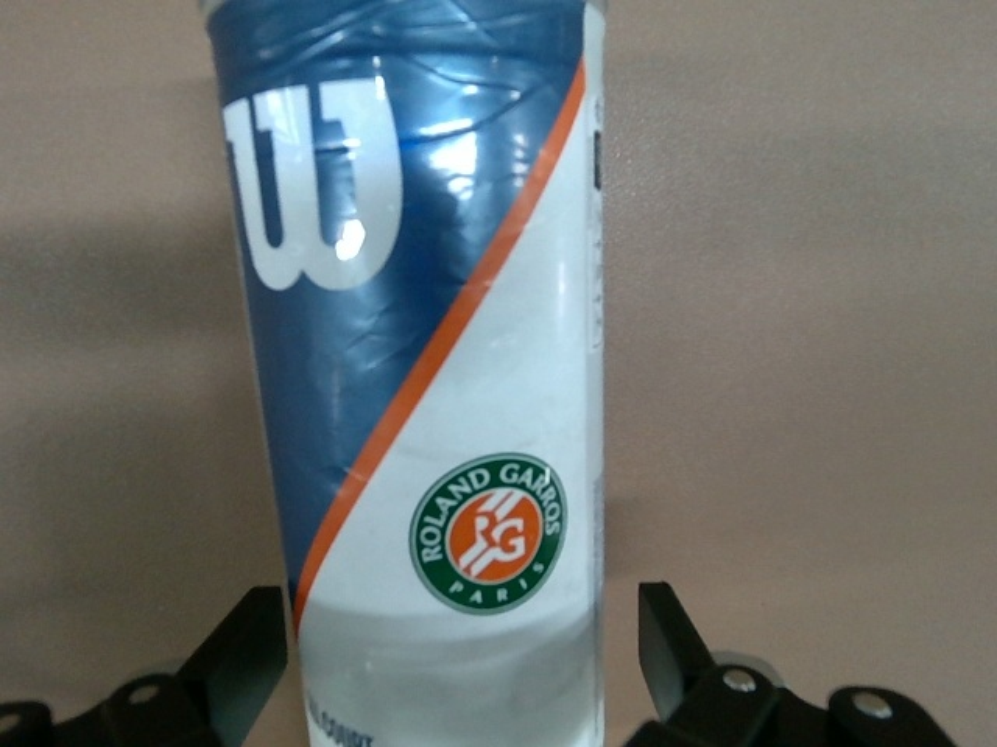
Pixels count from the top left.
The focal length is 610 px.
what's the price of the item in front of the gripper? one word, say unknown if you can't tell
Unknown
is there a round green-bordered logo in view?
Yes, there's a round logo with a green border.
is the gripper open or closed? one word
Open
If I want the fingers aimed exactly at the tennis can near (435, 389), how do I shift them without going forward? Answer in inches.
left by 0.0 inches, up by 2.6 inches
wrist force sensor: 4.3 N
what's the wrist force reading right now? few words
4.3 N
